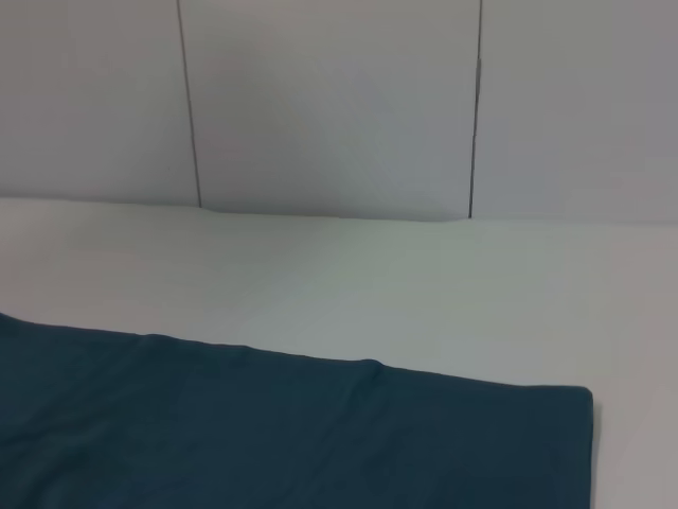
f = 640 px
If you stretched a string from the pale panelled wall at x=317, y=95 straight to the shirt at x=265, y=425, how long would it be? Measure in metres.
~0.53 m.
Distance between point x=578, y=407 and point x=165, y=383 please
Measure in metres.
~0.29 m.
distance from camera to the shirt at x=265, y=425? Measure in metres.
~0.43 m.
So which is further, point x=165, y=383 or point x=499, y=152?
Point x=499, y=152.
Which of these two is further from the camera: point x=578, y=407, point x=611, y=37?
Point x=611, y=37.
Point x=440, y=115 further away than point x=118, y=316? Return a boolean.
True
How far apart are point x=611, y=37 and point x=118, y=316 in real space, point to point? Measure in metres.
~0.62 m.
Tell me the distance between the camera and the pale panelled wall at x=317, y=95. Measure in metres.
~0.85 m.
